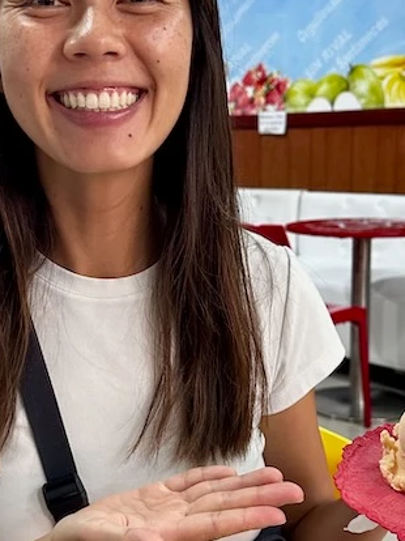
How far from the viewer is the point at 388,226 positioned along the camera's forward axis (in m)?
4.03

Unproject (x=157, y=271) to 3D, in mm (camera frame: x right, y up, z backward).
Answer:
(-61, -1, -1102)

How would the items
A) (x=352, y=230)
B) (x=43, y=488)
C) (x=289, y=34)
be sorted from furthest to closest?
(x=289, y=34) → (x=352, y=230) → (x=43, y=488)

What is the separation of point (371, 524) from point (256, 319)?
31cm

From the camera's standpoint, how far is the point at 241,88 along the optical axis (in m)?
6.28

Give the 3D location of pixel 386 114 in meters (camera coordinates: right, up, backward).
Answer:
(1.15, 0.99, -5.30)

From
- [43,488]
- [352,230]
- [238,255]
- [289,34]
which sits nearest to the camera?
[43,488]

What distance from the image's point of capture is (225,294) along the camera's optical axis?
3.52 ft

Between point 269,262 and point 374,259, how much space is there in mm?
4051

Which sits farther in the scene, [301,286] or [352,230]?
[352,230]

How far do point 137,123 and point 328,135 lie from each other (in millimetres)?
4823

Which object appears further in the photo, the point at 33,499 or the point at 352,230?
the point at 352,230

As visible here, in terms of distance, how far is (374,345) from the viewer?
14.6 ft

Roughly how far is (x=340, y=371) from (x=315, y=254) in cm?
84

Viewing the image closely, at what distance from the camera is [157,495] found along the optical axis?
0.81 m

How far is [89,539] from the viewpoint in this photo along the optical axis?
75cm

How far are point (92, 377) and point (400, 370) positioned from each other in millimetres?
3626

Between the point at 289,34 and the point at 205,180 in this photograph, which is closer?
the point at 205,180

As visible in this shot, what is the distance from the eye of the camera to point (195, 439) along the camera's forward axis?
40.1 inches

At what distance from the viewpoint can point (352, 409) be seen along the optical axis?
4011 mm

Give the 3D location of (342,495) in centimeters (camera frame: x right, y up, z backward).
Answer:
(15, -24, -87)

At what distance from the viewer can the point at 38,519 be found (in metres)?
0.94

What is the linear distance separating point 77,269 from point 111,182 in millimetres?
127
